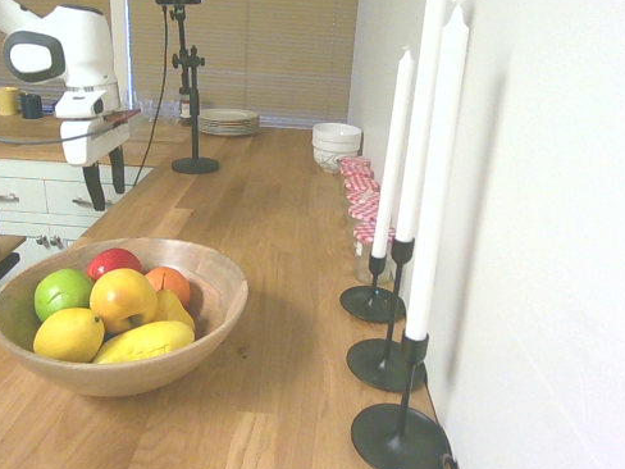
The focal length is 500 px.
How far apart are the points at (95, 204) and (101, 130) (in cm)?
13.4
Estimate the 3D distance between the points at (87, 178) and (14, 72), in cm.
20.8
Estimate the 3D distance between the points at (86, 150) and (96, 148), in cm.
4.1
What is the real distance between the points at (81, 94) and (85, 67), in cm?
4.5
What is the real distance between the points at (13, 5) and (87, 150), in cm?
32.7
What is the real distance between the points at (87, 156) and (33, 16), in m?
0.31
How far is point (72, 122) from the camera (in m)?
0.81
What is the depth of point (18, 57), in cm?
81.6
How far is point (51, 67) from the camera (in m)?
0.82
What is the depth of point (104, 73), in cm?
84.9
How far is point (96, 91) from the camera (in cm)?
84.4
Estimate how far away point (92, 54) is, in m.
0.83
